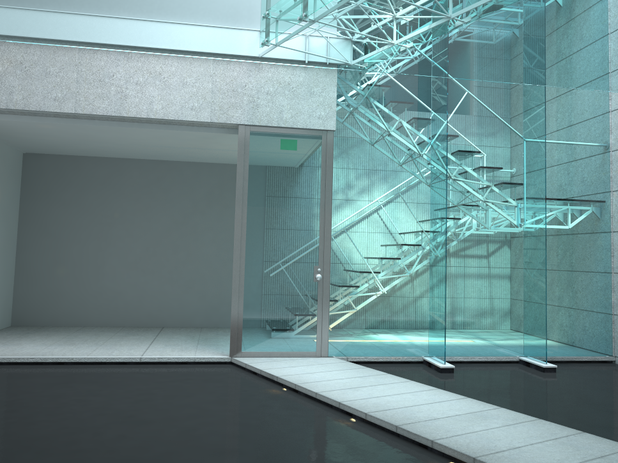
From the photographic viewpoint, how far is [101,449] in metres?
2.77

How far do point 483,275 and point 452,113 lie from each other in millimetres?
1570

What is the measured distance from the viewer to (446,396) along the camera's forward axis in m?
3.73

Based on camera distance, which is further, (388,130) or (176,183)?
(176,183)

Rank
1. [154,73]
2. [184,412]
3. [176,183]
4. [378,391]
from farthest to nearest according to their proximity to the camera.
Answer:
1. [176,183]
2. [154,73]
3. [378,391]
4. [184,412]

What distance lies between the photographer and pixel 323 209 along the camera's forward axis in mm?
5131

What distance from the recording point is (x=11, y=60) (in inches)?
186

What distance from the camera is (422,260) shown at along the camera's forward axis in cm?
526

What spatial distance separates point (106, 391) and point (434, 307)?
2.81 metres

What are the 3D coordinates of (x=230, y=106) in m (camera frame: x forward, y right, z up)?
(5.01, -0.70, 1.11)

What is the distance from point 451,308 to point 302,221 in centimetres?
161

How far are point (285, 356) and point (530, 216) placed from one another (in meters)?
2.61

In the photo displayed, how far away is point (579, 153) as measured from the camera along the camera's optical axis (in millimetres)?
5556

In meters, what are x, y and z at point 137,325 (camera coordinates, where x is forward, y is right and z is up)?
(6.75, -2.03, -1.11)

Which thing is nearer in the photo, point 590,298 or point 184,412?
point 184,412

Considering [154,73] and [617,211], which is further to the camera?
[617,211]

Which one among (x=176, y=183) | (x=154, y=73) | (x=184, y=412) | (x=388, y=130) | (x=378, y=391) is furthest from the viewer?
(x=176, y=183)

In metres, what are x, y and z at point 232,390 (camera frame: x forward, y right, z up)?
(4.01, -0.53, -1.11)

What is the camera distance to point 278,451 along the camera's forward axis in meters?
2.80

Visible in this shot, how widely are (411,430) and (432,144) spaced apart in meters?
2.99

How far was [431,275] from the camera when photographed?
206 inches

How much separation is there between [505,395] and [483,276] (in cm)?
150

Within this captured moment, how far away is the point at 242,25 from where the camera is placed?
6.50ft
